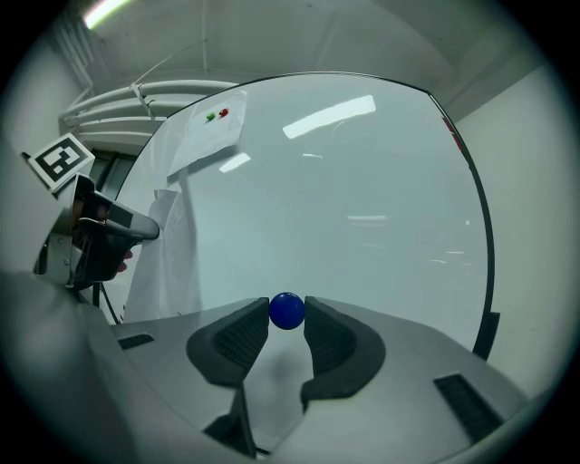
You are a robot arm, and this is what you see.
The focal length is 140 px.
Q1. Does point (210, 177) appear deeper in the image than point (172, 281)? Reply YES or NO.
A1. YES

Q2. Estimate the distance from the camera to the small blue ball magnet @ (286, 312).
A2. 98 millimetres

Q3. Estimate how far point (292, 173) lies from point (342, 120) in the physical scene.
A3. 145 millimetres

Q4. camera to point (365, 219) distance pls
A4. 143 millimetres

Q5. So how far away from us is point (342, 120) in this picture?
A5. 194 millimetres

Q6. Is point (357, 289) more in the foreground than point (292, 173)? Reply YES or NO.
A6. YES

Q7. Range to point (199, 192)?
A7. 208 millimetres

Q8. Between point (172, 281) and the small blue ball magnet @ (286, 312), what's the distance?
A8. 172 millimetres

